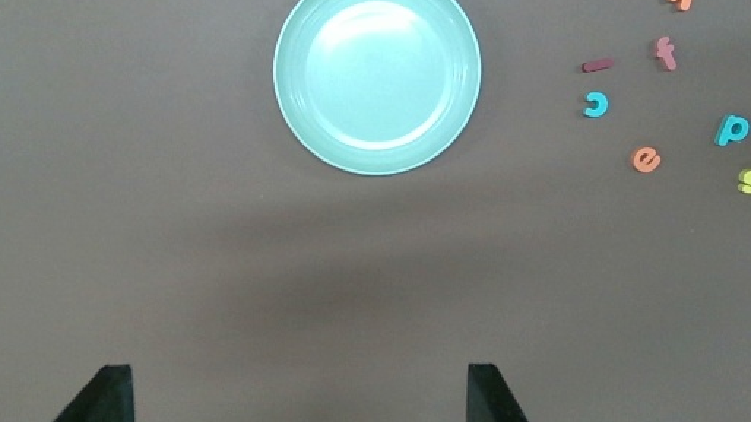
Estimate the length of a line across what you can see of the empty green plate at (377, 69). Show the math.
Physical size ≈ 19.9 cm
Edge pixels: (272, 70), (481, 70)
Size in pixels = 481 − 272 = 209 px
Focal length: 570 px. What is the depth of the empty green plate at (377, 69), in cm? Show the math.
Distance from the camera = focal length × physical size ÷ size in pixels = 570 × 19.9 ÷ 209 = 54.3 cm
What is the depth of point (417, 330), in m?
0.60
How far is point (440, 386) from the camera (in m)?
0.61
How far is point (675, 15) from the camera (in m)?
0.55
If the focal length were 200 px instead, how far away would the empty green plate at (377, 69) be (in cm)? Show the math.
Distance from the camera = focal length × physical size ÷ size in pixels = 200 × 19.9 ÷ 209 = 19.0 cm
